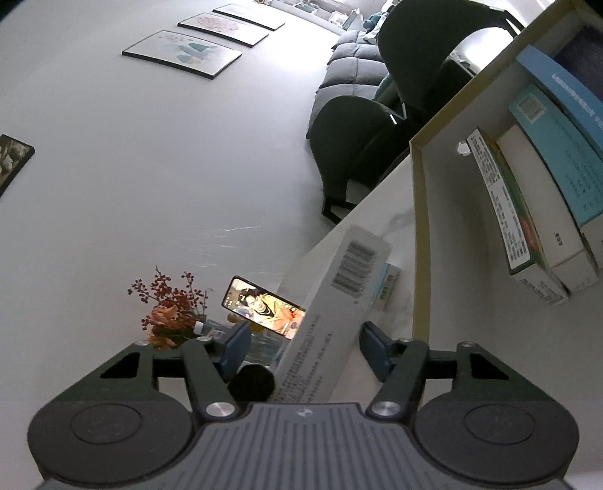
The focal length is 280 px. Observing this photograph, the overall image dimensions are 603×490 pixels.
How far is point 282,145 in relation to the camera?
132.1 cm

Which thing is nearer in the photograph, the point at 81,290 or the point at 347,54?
the point at 81,290

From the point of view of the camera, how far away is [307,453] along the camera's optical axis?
0.149ft

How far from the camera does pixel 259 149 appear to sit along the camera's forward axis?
1.243 m

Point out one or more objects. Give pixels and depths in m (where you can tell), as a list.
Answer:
- red-and-orange flower arrangement (170,313): 0.615 m
- tilted white barcode box (339,298)

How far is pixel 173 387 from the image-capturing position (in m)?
0.673

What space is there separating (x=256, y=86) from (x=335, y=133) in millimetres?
783

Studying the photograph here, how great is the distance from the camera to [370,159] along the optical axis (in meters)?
1.130

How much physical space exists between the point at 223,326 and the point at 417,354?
639mm

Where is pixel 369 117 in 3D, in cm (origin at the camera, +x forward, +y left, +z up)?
(95.0, -24.4, 54.2)

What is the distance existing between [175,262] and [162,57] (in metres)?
1.364

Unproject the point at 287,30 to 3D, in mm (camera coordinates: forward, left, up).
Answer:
(2143, 174, 2324)

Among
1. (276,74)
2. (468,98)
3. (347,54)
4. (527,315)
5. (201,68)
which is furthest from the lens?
(347,54)

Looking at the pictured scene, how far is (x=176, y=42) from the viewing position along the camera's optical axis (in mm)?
1351

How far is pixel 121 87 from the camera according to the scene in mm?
1032

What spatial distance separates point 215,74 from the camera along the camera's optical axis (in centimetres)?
134.5

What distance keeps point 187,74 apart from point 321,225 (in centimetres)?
118.8

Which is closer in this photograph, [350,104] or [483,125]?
[483,125]
